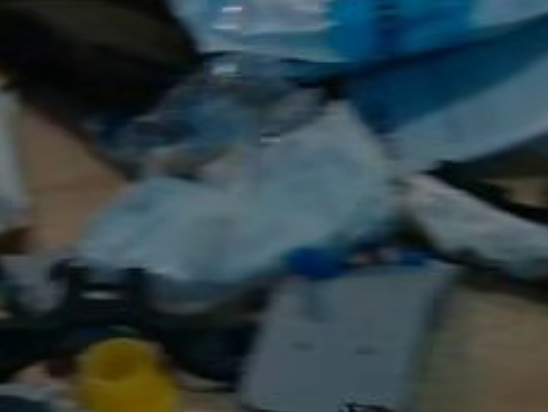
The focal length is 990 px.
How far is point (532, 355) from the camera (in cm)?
31.1
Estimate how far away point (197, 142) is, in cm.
38.3
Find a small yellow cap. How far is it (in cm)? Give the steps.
Location: (125, 386)
Opposite edges: (89, 406), (162, 370)
Size in pixels = √((162 − 89)² + (406 − 370)²) = 81 px
Physical size ≈ 2.5 cm
Depth = focal length × physical size / size in pixels = 990 × 2.5 / 81 = 30.6 cm
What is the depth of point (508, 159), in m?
0.396
